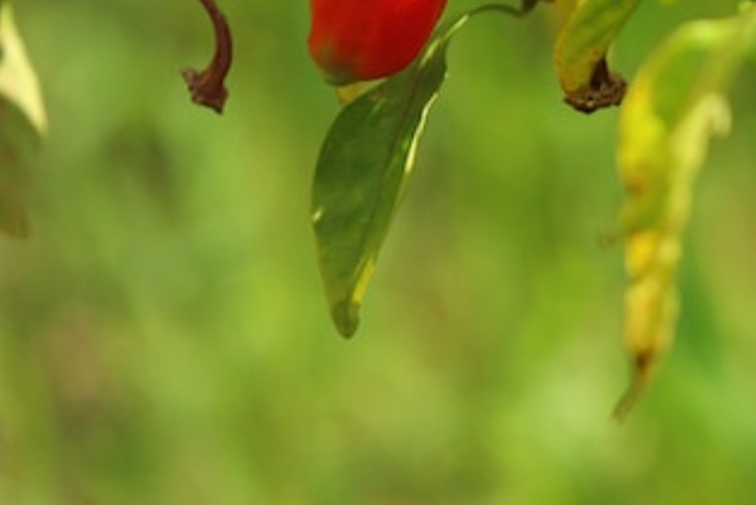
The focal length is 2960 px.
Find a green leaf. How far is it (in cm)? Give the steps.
Position in the image: (675, 161)
Edges: (623, 410), (714, 22)
Apparent size = sqrt((714 - 623)^2 + (410 - 22)^2) = 399 px
Physical size ≈ 5.0 cm
Distance = focal length * physical size / apparent size = 2960 * 5.0 / 399 = 37.1 cm
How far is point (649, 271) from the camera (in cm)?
37.2
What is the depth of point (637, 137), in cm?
37.9
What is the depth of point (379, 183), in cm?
48.2
